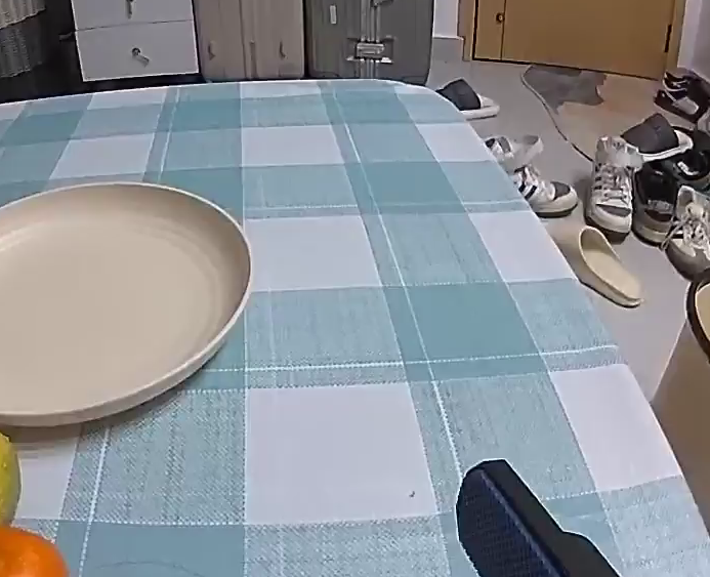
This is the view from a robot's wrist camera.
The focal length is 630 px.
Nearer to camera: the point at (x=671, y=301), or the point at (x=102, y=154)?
The point at (x=102, y=154).

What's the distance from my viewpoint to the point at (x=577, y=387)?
33.0cm.

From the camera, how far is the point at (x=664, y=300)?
125.6cm.

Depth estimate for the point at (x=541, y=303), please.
38.5cm.

